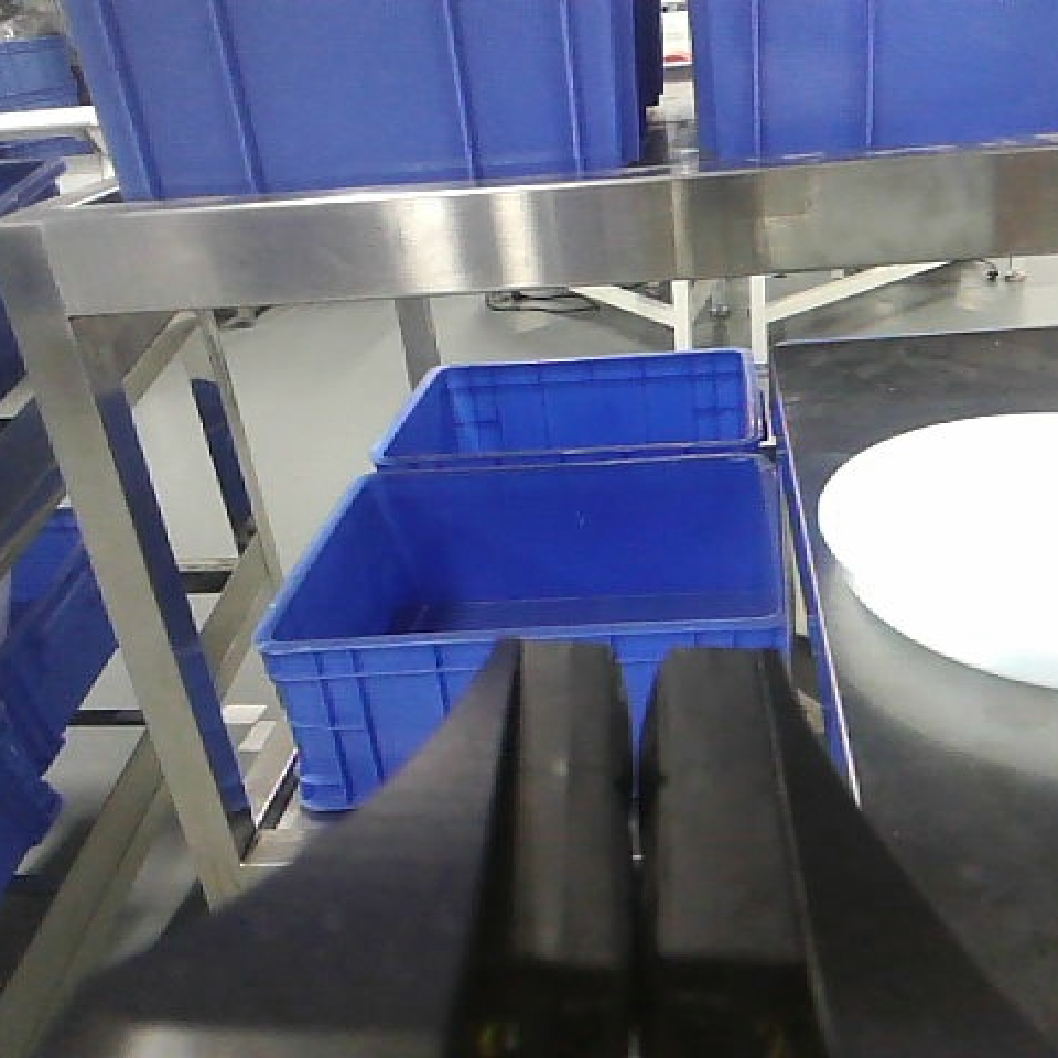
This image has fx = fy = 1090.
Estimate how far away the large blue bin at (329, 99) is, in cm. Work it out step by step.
Real size ≈ 31.5 cm
Endpoints: (95, 99), (638, 99)
Size in the image = 638 − 95 = 543 px
Distance = focal length × real size / size in the image = 1090 × 31.5 / 543 = 63.2 cm
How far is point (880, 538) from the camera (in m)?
0.430
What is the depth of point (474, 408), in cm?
147.8
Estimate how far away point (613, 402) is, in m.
1.456
